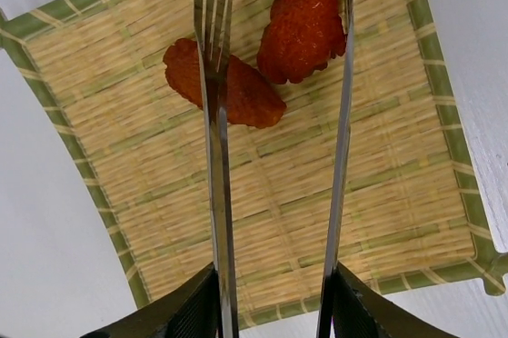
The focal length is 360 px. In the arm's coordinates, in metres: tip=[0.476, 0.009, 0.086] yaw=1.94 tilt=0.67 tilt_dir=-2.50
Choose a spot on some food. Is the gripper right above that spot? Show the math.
Food: pixel (304, 35)
Spot straight below the gripper: (296, 228)
Error right in the image ≈ 0.007 m
Error up in the image ≈ 0.095 m
Image right, in the arm's axes = (cos(yaw), sin(yaw)) = (cos(1.94), sin(1.94)) = (-0.361, 0.933)
Image up, in the arm's axes = (-sin(yaw), cos(yaw)) = (-0.933, -0.361)
Move = error right · image right + error up · image up = 0.007 · (-0.361, 0.933) + 0.095 · (-0.933, -0.361) = (-0.091, -0.028) m
New position = tip + move = (0.476, 0.009) + (-0.091, -0.028) = (0.385, -0.019) m
Distance to move = √((-0.091)² + (-0.028)²) = 0.095 m
Lined up (within 0.02 m)? 0.095 ≥ 0.02, so no
